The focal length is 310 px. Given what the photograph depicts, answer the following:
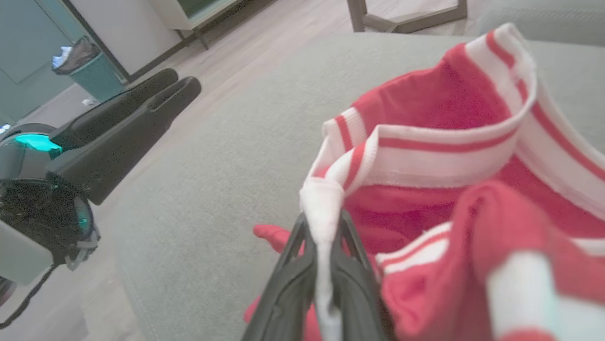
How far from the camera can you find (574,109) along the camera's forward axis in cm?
24.0

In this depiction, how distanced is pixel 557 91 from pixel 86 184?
37.4cm

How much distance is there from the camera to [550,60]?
0.997ft

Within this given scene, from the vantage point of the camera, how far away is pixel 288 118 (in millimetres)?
402

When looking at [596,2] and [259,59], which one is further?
[259,59]

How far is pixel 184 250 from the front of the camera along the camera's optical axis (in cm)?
31.5

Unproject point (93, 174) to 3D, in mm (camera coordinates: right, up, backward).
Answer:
(-124, -3, -185)

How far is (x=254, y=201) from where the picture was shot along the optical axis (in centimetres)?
31.3

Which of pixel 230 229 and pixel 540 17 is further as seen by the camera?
pixel 540 17

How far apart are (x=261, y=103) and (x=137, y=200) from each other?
0.22m

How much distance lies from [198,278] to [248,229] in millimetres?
64

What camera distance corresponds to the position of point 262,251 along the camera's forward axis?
0.26m

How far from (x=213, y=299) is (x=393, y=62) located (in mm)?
364

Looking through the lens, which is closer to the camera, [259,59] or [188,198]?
[188,198]

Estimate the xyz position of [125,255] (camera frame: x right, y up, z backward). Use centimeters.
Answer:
(-20.6, -9.9, -35.6)

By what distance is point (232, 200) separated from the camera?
33.1 centimetres

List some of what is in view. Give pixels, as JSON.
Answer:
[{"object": "red jersey", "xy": [456, 102]}]

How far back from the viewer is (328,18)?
1758 mm
